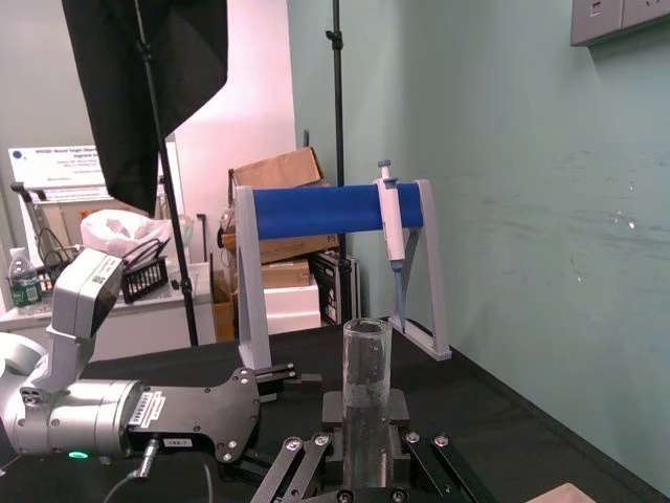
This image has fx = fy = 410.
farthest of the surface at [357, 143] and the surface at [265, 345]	The surface at [357, 143].
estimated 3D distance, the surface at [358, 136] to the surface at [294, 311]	0.78 m.
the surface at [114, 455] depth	0.31 m.
